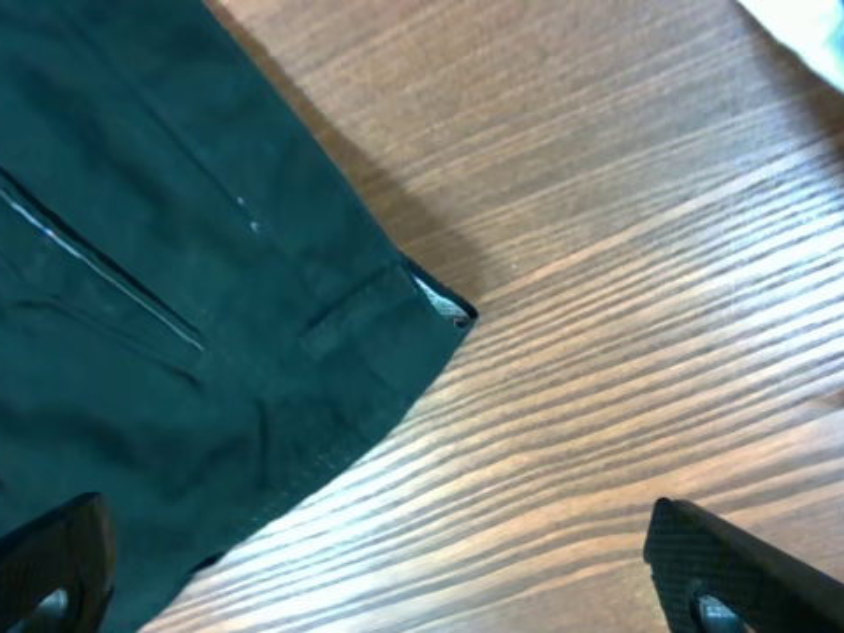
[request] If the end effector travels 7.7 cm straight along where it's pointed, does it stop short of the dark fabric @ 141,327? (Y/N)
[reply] Y
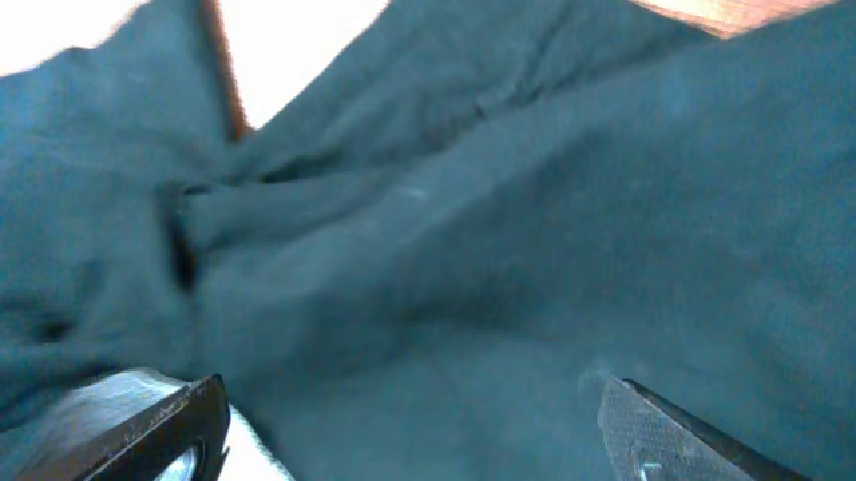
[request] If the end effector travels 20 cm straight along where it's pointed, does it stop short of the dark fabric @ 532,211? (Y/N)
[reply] N
